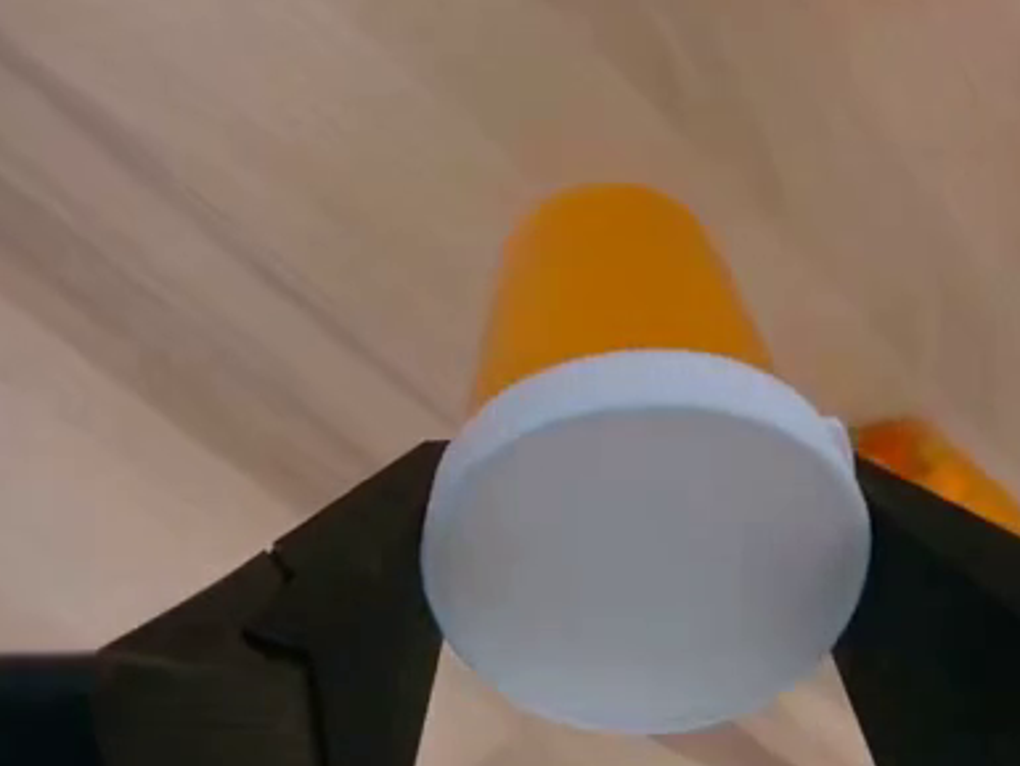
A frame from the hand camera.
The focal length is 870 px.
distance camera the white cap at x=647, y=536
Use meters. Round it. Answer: 0.08 m
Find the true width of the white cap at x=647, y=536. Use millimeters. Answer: 43 mm
